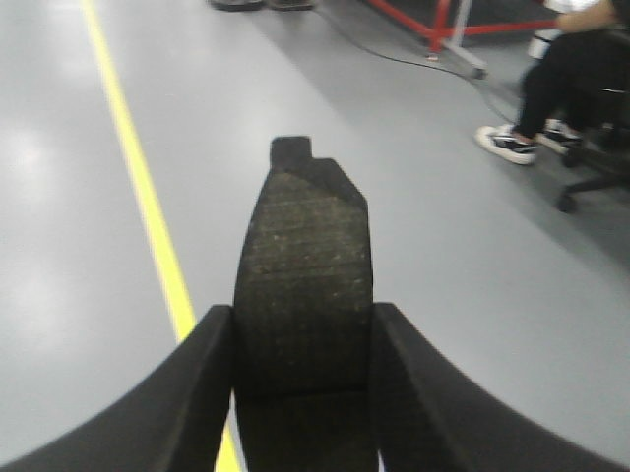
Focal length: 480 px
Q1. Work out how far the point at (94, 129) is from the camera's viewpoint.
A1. 210.4 centimetres

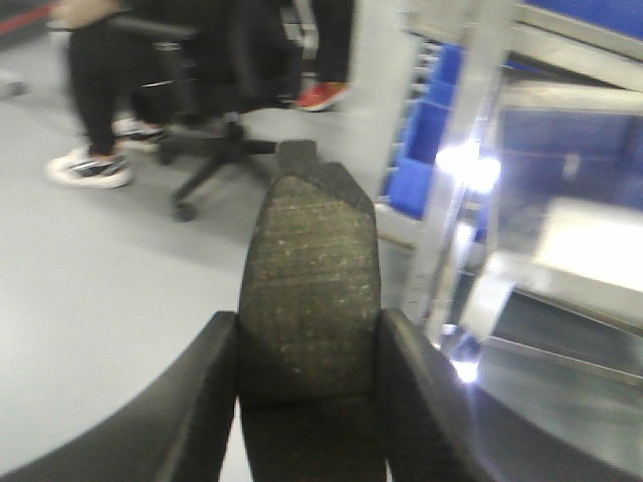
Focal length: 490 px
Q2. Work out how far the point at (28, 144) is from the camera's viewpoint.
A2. 201.6 centimetres

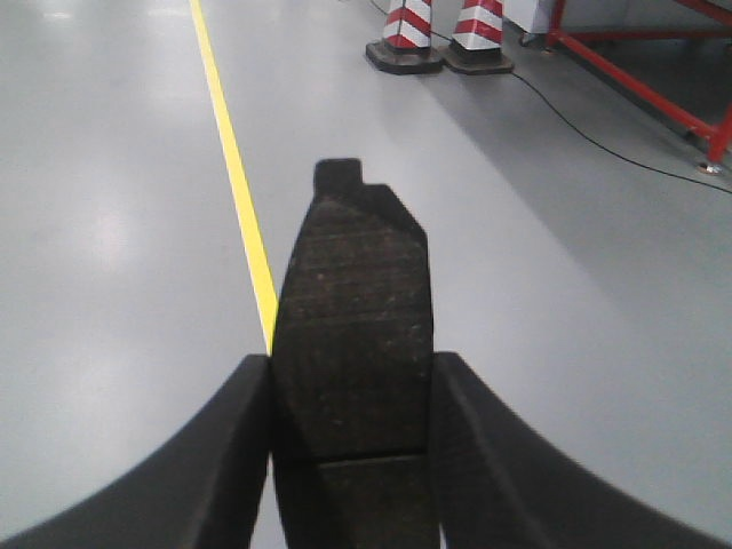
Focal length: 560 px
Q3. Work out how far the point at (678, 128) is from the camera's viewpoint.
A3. 265.0 centimetres

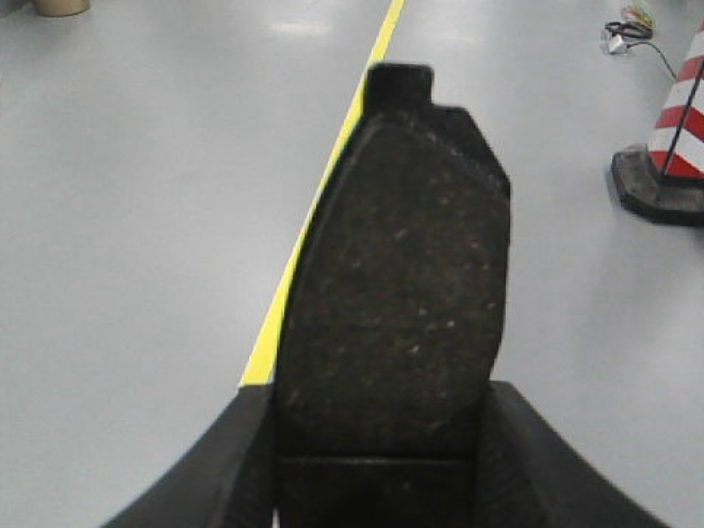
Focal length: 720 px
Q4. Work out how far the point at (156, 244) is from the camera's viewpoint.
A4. 189.8 centimetres

